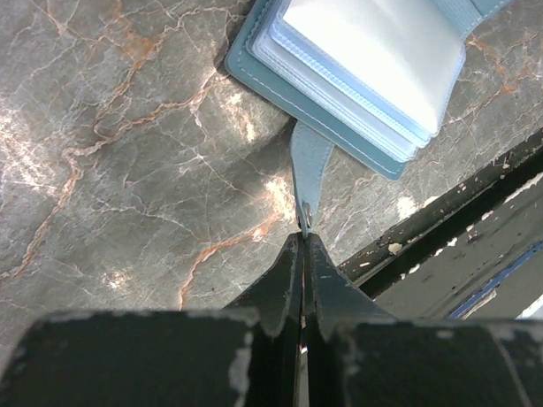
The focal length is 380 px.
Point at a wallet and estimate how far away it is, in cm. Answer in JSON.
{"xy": [346, 52], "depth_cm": 15.6}
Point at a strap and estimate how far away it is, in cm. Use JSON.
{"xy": [312, 146], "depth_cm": 17.3}
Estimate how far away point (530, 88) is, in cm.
24.3
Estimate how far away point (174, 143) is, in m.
0.153
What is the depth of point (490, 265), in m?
0.277
